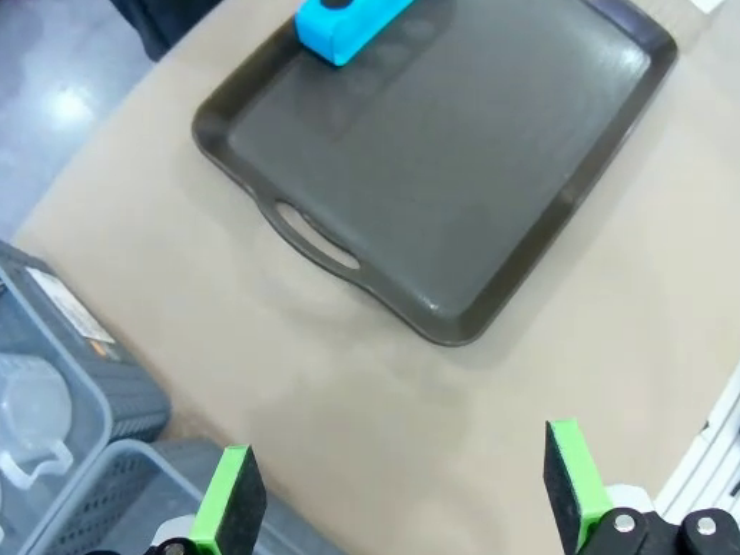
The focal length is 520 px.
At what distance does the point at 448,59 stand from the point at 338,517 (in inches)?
15.63

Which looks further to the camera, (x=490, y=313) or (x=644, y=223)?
(x=644, y=223)

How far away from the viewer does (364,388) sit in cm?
39.3

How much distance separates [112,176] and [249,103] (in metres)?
0.140

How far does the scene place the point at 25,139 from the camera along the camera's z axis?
55.62 inches

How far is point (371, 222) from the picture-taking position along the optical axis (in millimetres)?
410

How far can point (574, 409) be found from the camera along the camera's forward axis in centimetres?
39.0

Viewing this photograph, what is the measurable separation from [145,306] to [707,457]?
636mm

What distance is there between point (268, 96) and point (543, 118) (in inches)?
9.42

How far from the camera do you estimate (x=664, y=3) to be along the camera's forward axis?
1.497 feet

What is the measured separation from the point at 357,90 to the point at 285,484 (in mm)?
330

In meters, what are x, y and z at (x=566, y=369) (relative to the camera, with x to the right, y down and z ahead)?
(0.159, 0.073, 0.395)

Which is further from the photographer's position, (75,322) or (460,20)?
(460,20)

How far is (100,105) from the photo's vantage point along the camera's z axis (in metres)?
1.428

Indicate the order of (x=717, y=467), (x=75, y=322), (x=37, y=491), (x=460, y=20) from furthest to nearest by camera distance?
(x=717, y=467)
(x=460, y=20)
(x=37, y=491)
(x=75, y=322)

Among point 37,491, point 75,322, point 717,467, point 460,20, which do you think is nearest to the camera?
point 75,322

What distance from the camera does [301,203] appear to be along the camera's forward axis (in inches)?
16.20

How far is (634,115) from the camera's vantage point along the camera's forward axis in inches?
15.88

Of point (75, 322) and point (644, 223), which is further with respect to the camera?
point (644, 223)

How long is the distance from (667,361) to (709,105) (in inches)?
10.62

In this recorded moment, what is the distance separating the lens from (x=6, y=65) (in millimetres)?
1464

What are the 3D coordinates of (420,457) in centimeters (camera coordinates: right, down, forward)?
(3.9, 13.8, 38.4)

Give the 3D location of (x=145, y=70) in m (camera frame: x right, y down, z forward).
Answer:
(-0.700, -0.660, 1.448)
